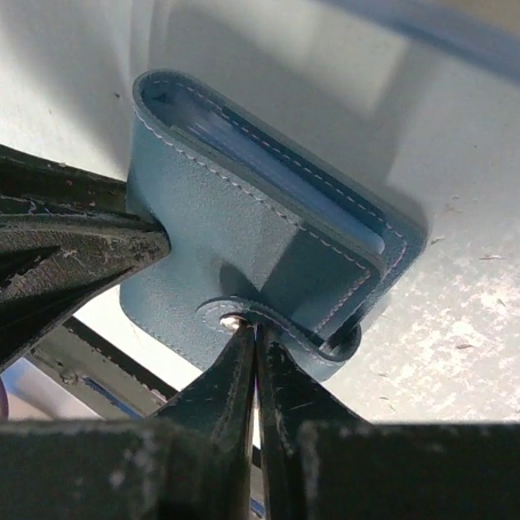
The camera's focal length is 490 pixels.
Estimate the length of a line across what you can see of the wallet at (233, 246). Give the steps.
Actual size ≈ 7.6 cm
Opposite edges: (128, 178), (361, 330)
Size in the image = √((361 - 128)² + (330 - 178)²) = 278 px
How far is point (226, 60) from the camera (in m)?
0.111
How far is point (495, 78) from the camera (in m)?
0.084
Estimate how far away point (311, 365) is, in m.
0.141
